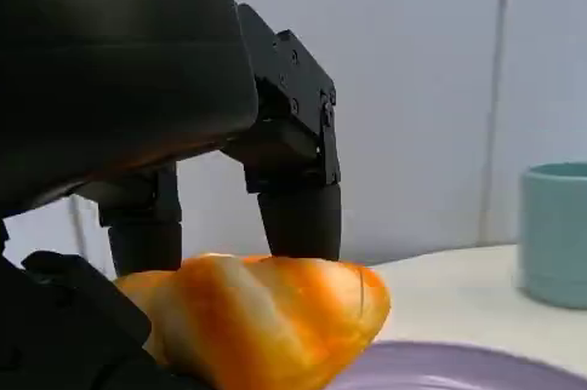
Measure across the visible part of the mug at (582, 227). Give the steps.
True size ≈ 11.4 cm
Endpoints: (582, 162), (582, 309)
Apparent size = 309 − 162 = 147 px
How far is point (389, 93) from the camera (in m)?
0.423
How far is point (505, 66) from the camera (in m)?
0.417
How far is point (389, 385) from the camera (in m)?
0.251
